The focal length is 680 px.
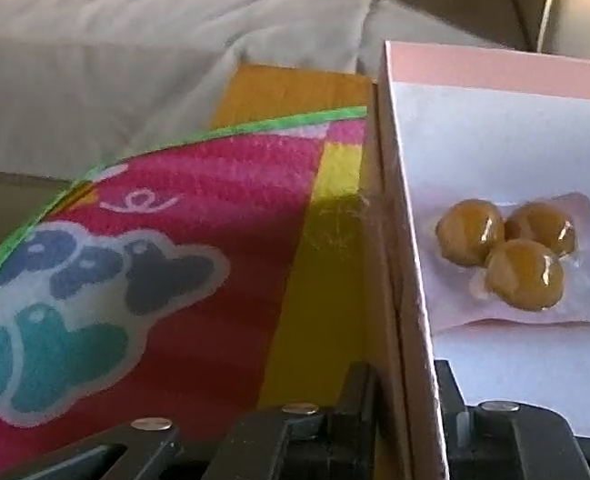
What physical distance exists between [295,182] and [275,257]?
4.7 centimetres

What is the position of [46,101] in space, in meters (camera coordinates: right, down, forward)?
(-0.266, -0.142, 0.680)

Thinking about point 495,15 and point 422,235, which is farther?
point 495,15

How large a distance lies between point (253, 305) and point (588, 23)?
0.519 meters

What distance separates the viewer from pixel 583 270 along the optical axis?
22.5cm

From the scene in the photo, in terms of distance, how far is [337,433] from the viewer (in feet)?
0.331

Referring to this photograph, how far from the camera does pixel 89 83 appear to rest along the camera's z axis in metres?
0.662

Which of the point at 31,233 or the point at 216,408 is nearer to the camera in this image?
the point at 216,408

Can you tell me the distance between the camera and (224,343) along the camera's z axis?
0.209 metres

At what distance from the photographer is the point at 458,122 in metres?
0.235

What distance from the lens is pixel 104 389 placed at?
0.193 metres

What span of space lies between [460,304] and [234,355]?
7.5 cm

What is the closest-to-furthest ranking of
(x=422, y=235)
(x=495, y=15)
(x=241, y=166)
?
(x=422, y=235)
(x=241, y=166)
(x=495, y=15)

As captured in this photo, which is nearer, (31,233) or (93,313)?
(93,313)

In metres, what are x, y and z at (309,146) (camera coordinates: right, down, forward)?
(0.006, -0.041, 0.301)

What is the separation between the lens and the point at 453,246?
0.757 feet

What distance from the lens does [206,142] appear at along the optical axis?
0.304 meters

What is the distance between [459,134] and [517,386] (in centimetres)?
9.5

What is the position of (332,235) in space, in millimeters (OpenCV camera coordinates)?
(14, -2, 251)

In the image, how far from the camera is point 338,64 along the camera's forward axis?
62.8cm

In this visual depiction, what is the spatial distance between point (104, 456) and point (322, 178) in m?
0.205

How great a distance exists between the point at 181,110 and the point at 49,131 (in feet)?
0.520

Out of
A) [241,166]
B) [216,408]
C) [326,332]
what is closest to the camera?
[216,408]
